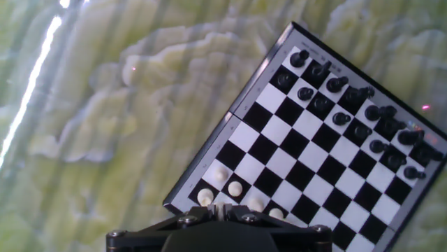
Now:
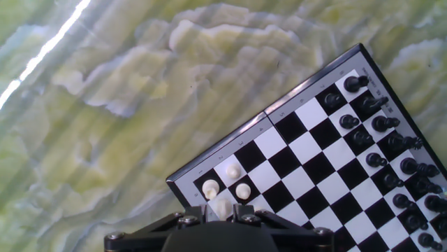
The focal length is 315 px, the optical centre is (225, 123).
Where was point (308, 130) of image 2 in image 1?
[273, 113]
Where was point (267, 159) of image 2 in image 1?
[246, 153]
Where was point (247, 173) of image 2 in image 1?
[233, 171]
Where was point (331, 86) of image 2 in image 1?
[279, 68]
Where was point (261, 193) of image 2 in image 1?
[252, 184]
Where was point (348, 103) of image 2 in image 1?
[299, 77]
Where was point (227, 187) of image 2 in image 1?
[220, 191]
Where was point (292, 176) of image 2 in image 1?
[274, 159]
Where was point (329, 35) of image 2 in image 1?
[263, 23]
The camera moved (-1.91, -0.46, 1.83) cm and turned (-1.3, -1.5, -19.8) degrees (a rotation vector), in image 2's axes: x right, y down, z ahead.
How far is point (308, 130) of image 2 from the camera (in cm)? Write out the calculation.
Same point in image 1: (273, 113)
Lens distortion: small
With the camera's turn undone = (273, 113) rotated by (1.3, 1.5, 19.8) degrees = (283, 124)
Disparity in x = 283 - 308 = -25 px
Pixels from centre = 283 - 225 = 58 px
Depth = (focal length * move right - pixels from centre * move ahead) / disparity = (315 * (-1.91) - 58 * 1.83) / (-25) = (-601.65 - 106.14) / (-25) = -707.79 / (-25) = 28.3 cm
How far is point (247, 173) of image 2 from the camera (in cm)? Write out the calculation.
Same point in image 1: (233, 171)
Lens distortion: small
With the camera's turn undone = (233, 171) rotated by (1.3, 1.5, 19.8) degrees = (226, 165)
Disparity in x = 226 - 247 = -21 px
Pixels from centre = 226 - 225 = 1 px
Depth = (focal length * move right - pixels from centre * move ahead) / disparity = (315 * (-1.91) - 1 * 1.83) / (-21) = (-601.65 - 1.83) / (-21) = -603.48 / (-21) = 28.7 cm
